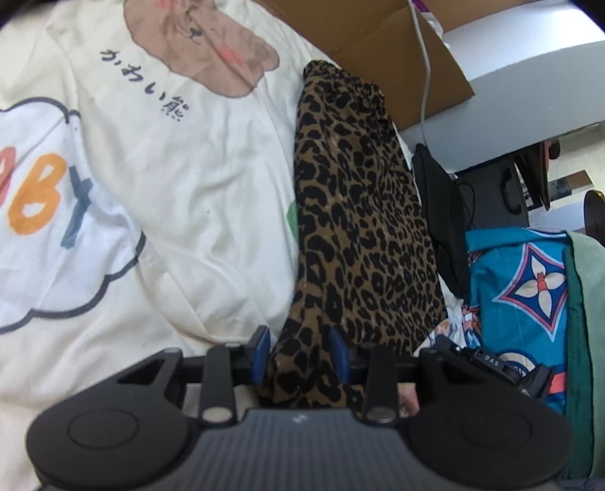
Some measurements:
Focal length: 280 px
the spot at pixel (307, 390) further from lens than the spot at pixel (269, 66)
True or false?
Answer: false
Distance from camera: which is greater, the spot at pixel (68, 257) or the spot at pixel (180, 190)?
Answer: the spot at pixel (180, 190)
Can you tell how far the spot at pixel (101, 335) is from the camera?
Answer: 4.1 inches
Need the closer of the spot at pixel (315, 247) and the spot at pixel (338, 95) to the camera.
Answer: the spot at pixel (315, 247)
